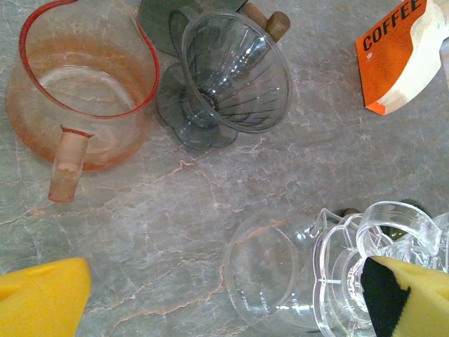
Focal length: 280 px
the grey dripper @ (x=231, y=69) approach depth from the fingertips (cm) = 20.9
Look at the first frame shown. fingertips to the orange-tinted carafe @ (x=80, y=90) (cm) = 12.4 to the left; 3.0 up; 16.9 forward
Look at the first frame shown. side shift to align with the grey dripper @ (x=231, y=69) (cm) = 0.6 to the right
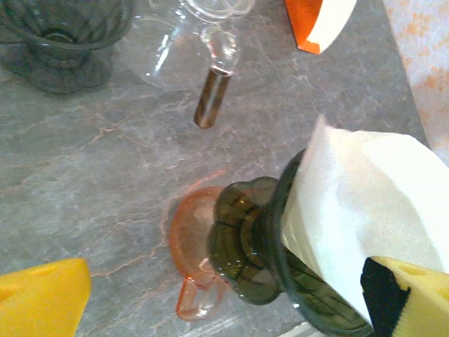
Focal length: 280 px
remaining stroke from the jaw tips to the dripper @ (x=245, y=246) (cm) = 9.0
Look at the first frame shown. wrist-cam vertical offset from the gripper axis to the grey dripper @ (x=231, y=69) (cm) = 4.3 up
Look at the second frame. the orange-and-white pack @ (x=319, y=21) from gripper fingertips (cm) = 42.7
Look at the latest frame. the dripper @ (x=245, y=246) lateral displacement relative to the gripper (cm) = 1.6 to the right
